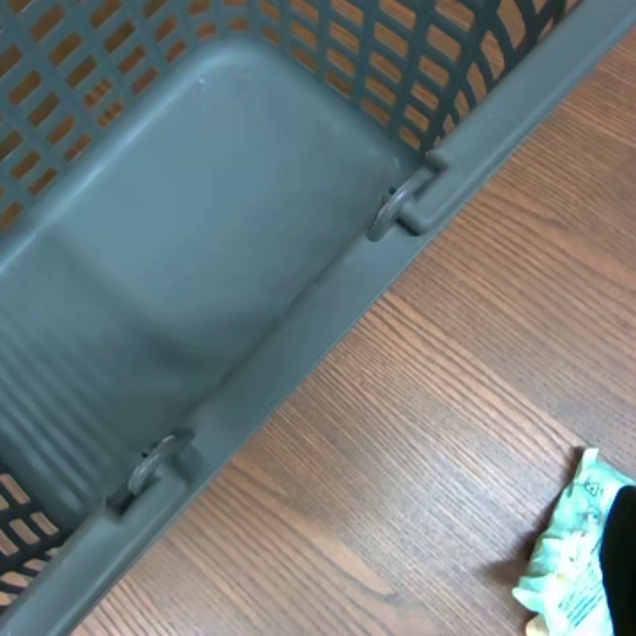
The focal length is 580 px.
In the gripper's frame of reference, is the crinkled pale-green plastic packet up or down from the jaws' axis, and how much?
=> 22.7 cm down
How far ahead along the tool axis is the grey plastic lattice basket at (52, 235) from the TCP?
=> 35.8 cm
How far does the hand need to go straight ahead to be even with the crinkled pale-green plastic packet?
=> 16.6 cm
To center the gripper on the crinkled pale-green plastic packet, go left or right?
=> Right
quick check: the grey plastic lattice basket left or right of the tool tip
=> Left
